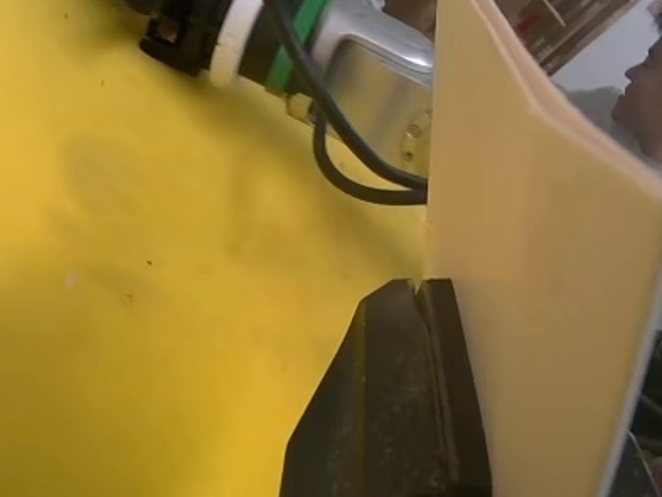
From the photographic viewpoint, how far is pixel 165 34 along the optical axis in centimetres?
29.5

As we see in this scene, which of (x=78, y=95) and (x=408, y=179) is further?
(x=408, y=179)

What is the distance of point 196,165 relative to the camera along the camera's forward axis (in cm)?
27.5

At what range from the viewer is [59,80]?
0.806 feet

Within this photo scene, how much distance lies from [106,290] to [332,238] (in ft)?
0.45

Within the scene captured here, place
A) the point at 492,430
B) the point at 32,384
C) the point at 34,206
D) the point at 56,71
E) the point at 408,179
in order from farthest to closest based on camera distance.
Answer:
the point at 408,179
the point at 56,71
the point at 34,206
the point at 32,384
the point at 492,430

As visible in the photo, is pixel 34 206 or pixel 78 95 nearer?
pixel 34 206

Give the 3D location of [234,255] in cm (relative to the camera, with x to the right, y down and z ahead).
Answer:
(-3.6, 0.3, 25.6)

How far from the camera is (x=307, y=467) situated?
0.208 feet

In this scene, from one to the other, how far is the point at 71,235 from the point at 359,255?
0.15 metres

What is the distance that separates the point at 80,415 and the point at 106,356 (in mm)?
21

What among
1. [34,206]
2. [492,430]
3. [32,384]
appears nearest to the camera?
[492,430]

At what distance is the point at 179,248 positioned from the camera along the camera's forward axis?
23.5 centimetres

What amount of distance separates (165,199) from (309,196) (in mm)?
95

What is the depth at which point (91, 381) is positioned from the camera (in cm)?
17.6

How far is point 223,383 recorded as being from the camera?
20.9cm

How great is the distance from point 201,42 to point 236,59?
0.061 feet

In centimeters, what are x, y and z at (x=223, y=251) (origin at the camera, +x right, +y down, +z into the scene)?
(-4.0, 0.1, 25.2)

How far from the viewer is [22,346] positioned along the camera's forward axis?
16.9cm

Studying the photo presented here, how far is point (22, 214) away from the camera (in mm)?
195

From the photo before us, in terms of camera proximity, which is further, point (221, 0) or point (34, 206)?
point (221, 0)

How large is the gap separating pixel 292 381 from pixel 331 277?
73 millimetres

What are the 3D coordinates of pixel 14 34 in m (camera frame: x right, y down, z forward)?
(-0.111, -0.076, 0.243)
